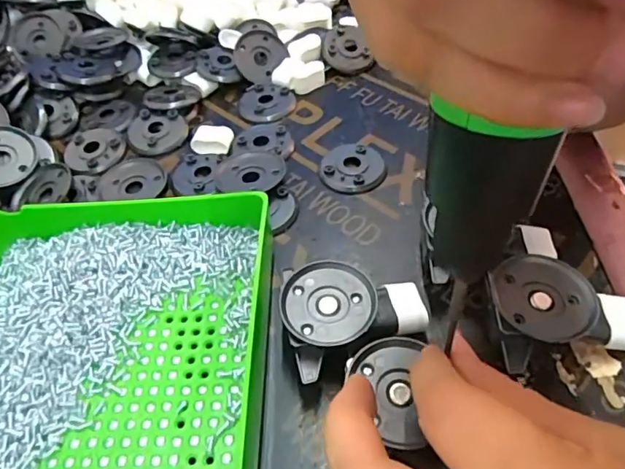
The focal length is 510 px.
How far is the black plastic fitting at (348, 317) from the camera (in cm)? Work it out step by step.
Edge pixels: (289, 342), (415, 284)
Physical size ~ 6.5 cm
Size in the image = sqrt((415 - 289)**2 + (342 - 284)**2) = 139 px
Depth = focal length * physical size / size in the image = 510 * 6.5 / 139 = 23.8 cm
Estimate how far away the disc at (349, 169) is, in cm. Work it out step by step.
Edge pixels: (319, 169), (387, 169)
Physical size ~ 4.2 cm
Size in the image = 387 - 319 = 68 px
Depth = focal length * physical size / size in the image = 510 * 4.2 / 68 = 31.5 cm
